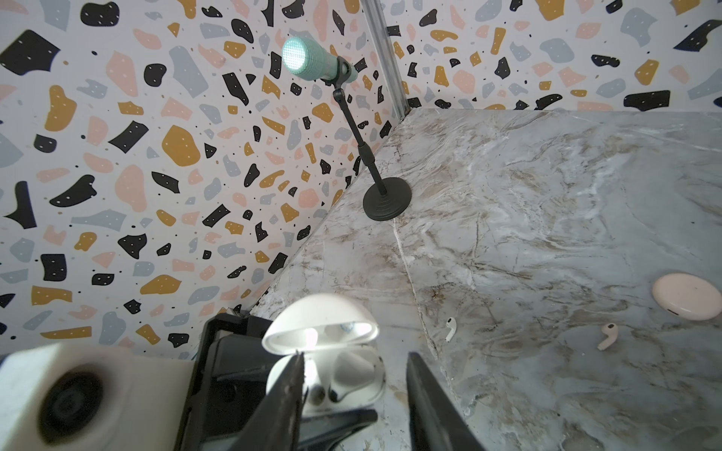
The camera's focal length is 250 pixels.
If the robot grabbed the pale pink earbud @ (x=606, y=335) when it meant to grab the loose white earbud @ (x=452, y=326), did it err to the left or right?
Answer: Right
Suppose the frame gets spun around a half turn. Would the loose white earbud @ (x=452, y=326) then be to the right or left of the pale pink earbud @ (x=606, y=335)?
Answer: Right
